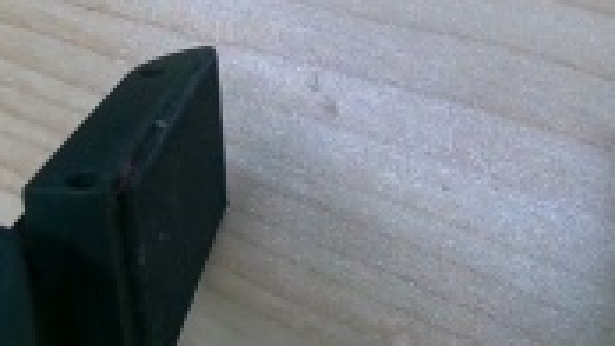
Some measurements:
- Report the point-to-point distance between the surface at (507,5) and the surface at (535,51). No need to be exact.
- about 1 centimetre
- Which is farther from the spot the photo was taken from, the surface at (249,51) or the surface at (61,330)?
- the surface at (249,51)
- depth of the surface at (454,167)
No need to be exact.
- about 11 centimetres
- I'd like the distance from the camera to the surface at (570,139). No need to be exact.
- about 11 centimetres
